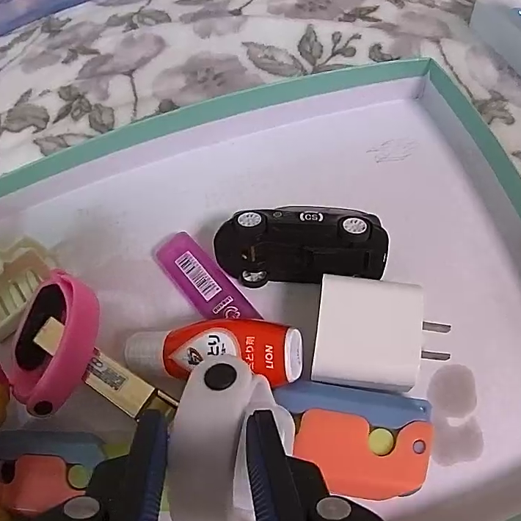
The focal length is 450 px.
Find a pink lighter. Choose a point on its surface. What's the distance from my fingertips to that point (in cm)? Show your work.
Where the fingertips would meet: at (204, 428), depth: about 12.9 cm
Pink lighter: at (191, 268), depth: about 20.7 cm
Forward = object depth - fingertip depth = 20.7 - 12.9 = 7.8 cm
Right of the fingertips: about -0.6 cm
Down from the fingertips: about -5.3 cm
Straight-line distance = sqrt(forward^2 + right^2 + down^2) = sqrt(7.8^2 + (-0.6)^2 + (-5.3)^2) = 9.4 cm
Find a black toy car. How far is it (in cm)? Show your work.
Location: (293, 245)
Edge pixels: (214, 250), (388, 239)
Span in pixels = sqrt((388 - 214)^2 + (250 - 239)^2) = 174 px
Actual span: about 7.6 cm
Depth = focal length * actual span / span in pixels = 450 * 7.6 / 174 = 19.7 cm
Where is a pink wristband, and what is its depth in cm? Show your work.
Location: (44, 381)
Edge pixels: (29, 412), (78, 280)
Span in pixels = sqrt((78 - 29)^2 + (412 - 280)^2) = 141 px
Actual span: about 6.1 cm
Depth = focal length * actual span / span in pixels = 450 * 6.1 / 141 = 19.5 cm
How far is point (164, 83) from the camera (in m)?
0.277
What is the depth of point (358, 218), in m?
0.176
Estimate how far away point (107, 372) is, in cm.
18.7
